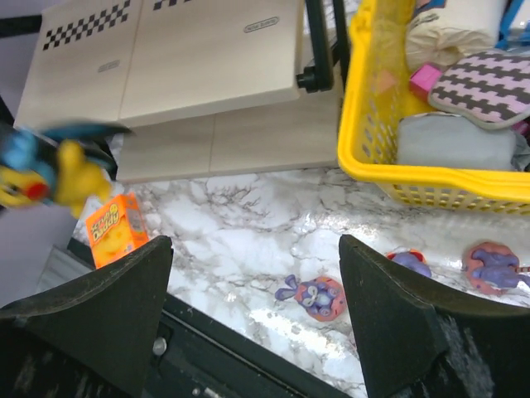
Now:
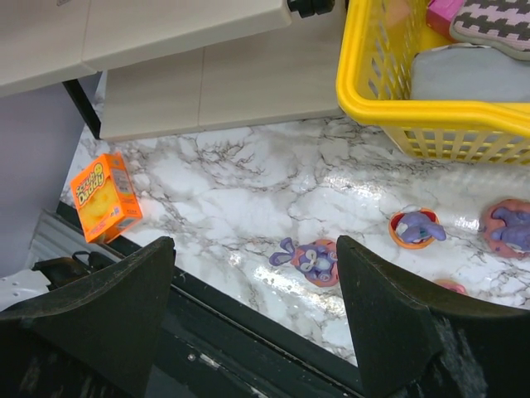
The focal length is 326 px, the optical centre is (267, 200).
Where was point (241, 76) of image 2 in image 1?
[249, 129]
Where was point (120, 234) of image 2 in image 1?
hidden
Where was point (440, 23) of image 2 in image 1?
[420, 92]
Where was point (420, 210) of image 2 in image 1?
[409, 250]
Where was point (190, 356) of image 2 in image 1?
[195, 391]
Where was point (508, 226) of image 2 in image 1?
[486, 266]
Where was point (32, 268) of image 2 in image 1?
hidden
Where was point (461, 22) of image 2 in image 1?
[437, 94]
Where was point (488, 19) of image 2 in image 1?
[457, 94]
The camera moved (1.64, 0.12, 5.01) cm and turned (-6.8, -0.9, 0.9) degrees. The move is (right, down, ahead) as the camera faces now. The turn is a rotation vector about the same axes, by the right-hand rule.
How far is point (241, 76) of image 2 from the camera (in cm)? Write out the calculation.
Same point in image 1: (249, 129)
Lens distortion: small
Corrected for the turn = (249, 129) rotated by (6.8, 0.9, -0.9) degrees = (252, 88)
Disparity in y = 88 - 76 = 12 px
Pixels from centre = 88 - 200 = -112 px
Depth = (focal length * move down - pixels from centre * move ahead) / disparity = (326 * 0.12 - (-112) * 5.01) / 12 = (39.12 - (-561.12)) / 12 = 600.24 / 12 = 50.0 cm
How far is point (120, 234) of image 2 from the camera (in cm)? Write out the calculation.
Same point in image 1: hidden, so can't triangulate
Estimated depth ≈ 60.6 cm
